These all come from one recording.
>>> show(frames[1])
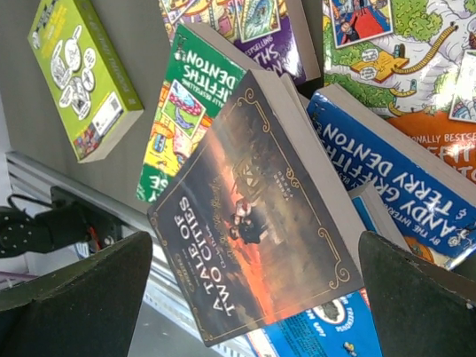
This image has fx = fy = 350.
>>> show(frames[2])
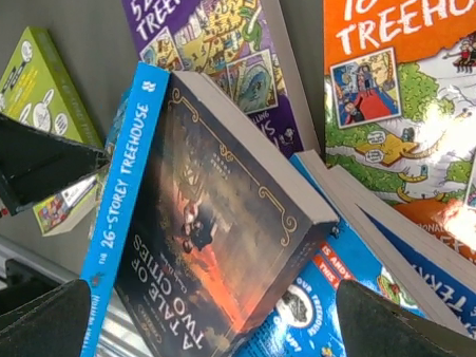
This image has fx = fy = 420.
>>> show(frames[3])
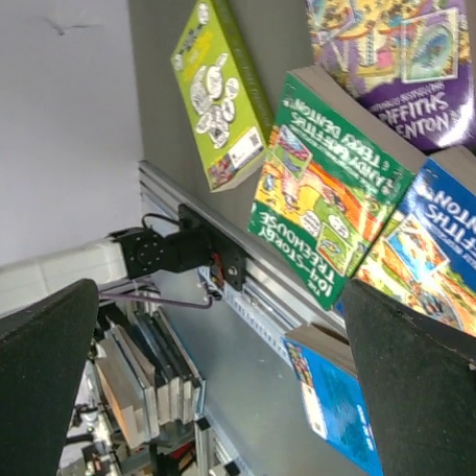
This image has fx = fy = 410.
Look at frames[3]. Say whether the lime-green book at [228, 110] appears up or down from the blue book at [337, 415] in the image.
up
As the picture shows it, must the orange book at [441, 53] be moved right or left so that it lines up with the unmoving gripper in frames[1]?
left
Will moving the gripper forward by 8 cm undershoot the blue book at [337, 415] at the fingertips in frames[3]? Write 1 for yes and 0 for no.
0
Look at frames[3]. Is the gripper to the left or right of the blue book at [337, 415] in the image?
left
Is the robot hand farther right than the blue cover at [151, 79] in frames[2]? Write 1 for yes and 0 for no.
1
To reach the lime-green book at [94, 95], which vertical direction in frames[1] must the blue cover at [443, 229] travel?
up
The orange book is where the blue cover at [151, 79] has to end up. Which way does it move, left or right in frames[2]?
right
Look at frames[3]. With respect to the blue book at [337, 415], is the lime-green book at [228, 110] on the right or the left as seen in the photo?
left
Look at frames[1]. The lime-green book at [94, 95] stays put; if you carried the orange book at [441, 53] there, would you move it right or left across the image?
left
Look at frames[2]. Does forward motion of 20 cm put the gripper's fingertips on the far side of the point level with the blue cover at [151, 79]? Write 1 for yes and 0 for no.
1
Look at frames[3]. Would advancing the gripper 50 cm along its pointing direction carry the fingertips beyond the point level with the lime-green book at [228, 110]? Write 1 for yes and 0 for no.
1
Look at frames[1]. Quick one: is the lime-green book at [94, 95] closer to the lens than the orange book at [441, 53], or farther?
farther
